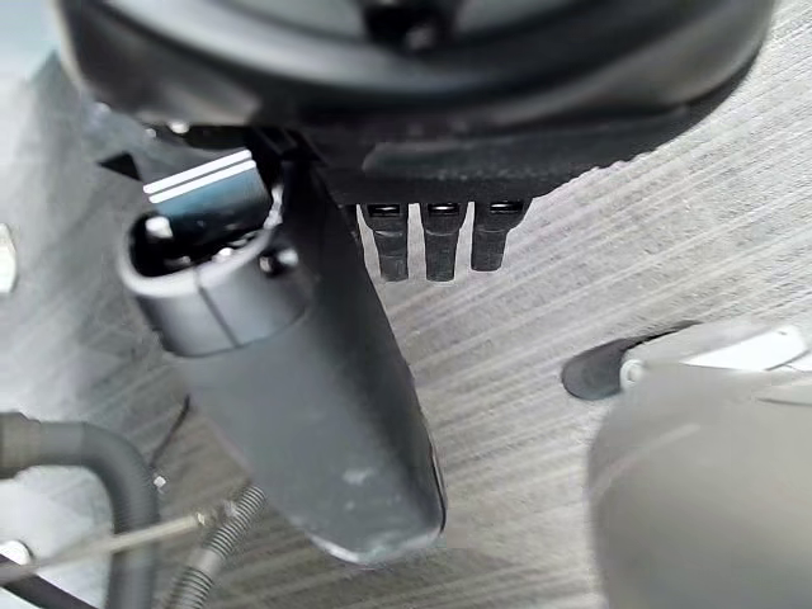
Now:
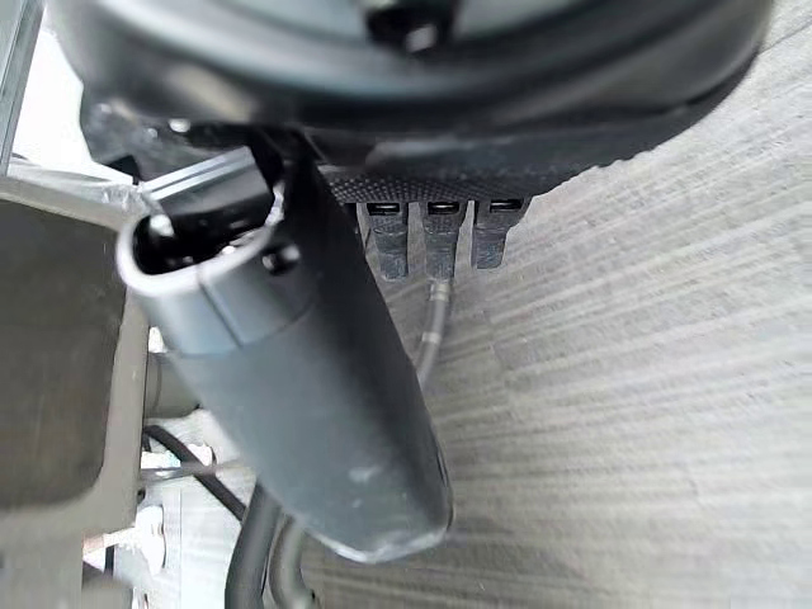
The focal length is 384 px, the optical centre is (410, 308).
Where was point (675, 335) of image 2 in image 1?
[547, 309]
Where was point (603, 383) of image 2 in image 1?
[494, 365]
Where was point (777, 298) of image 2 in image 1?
[620, 265]
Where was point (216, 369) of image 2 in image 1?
on the gripper
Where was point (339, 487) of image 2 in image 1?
on the gripper
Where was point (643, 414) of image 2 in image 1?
[533, 386]
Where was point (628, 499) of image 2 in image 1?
[532, 469]
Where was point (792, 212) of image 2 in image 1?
[621, 192]
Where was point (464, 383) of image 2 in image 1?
hidden
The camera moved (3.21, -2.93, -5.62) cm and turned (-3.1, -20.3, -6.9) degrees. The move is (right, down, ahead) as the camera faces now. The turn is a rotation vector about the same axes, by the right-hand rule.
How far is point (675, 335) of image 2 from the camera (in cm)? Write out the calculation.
In image 1: (547, 309)
Lens distortion: small
Corrected for the turn = (547, 309) rotated by (3.1, 20.3, 6.9) degrees = (731, 316)
Shift in x = 731 − 675 = 56 px
Pixels from centre = 731 − 410 = 321 px
Depth = (focal length × move right − pixels from centre × move ahead) / shift = (384 × 3.21 − 321 × (-5.62)) / 56 = (1232.64 − (-1804.02)) / 56 = 3036.66 / 56 = 54.2 cm
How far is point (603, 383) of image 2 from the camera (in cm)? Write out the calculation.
In image 1: (494, 365)
Lens distortion: small
Corrected for the turn = (494, 365) rotated by (3.1, 20.3, 6.9) degrees = (646, 371)
Shift in x = 646 − 603 = 43 px
Pixels from centre = 646 − 410 = 236 px
Depth = (focal length × move right − pixels from centre × move ahead) / shift = (384 × 3.21 − 236 × (-5.62)) / 43 = (1232.64 − (-1326.32)) / 43 = 2558.96 / 43 = 59.5 cm
